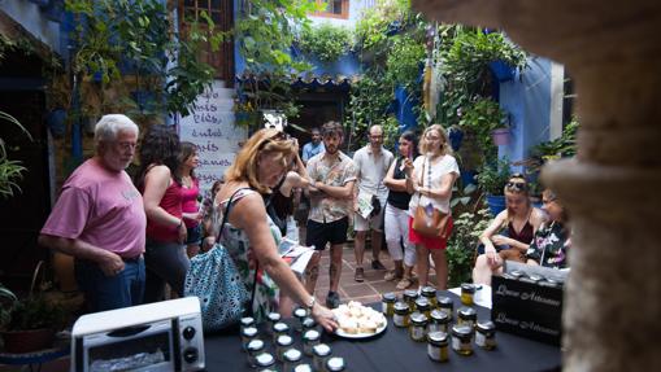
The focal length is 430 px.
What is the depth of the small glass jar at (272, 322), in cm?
194.6
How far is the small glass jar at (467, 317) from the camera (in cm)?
193.8
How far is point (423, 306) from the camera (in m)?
2.06
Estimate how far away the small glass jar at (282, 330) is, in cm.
182.1
